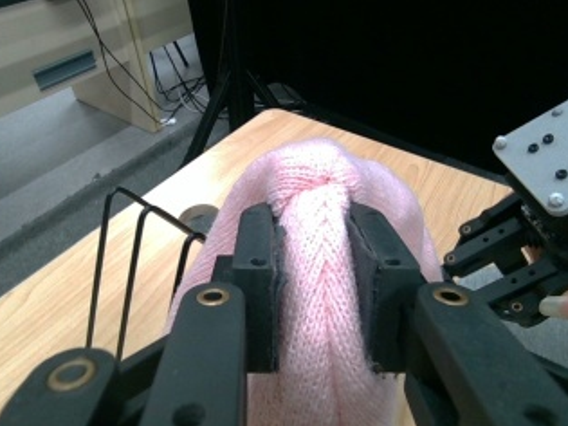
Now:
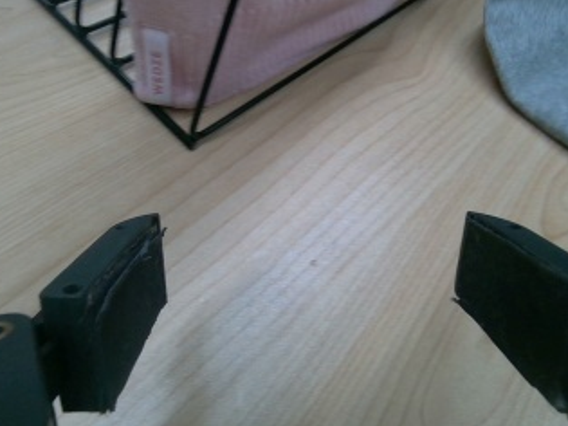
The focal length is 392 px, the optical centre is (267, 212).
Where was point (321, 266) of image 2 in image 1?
out of view
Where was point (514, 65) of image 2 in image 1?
out of view
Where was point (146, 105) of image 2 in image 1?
out of view
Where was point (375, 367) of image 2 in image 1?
out of view
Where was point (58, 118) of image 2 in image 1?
out of view
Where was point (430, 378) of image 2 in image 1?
out of view
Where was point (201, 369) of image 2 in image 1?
out of view
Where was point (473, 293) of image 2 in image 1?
on the gripper
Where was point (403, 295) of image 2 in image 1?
out of view
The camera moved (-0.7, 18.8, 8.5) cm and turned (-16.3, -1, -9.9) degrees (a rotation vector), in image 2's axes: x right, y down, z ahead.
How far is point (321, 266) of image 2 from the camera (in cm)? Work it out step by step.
Match in image 1: out of view, so can't triangulate
Depth ≈ 15.0 cm
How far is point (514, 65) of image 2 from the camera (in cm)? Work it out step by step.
Match in image 1: out of view, so can't triangulate
Depth ≈ 20.3 cm
